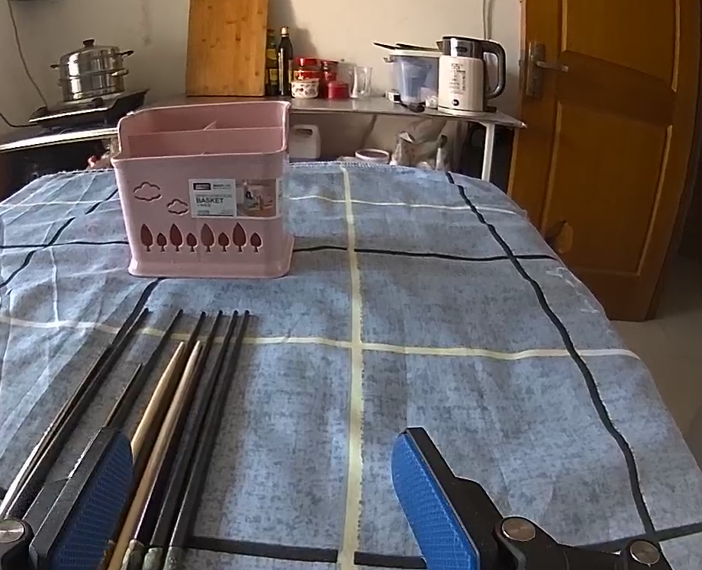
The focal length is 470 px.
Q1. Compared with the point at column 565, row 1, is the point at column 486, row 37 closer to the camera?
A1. nope

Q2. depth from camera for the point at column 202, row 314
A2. around 0.34 m

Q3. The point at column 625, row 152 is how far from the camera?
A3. around 1.44 m

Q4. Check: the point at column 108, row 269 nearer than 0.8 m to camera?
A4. yep

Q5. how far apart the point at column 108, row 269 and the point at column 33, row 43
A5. around 1.78 m

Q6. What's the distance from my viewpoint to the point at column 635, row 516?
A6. around 0.19 m

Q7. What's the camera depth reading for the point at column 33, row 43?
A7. around 1.43 m

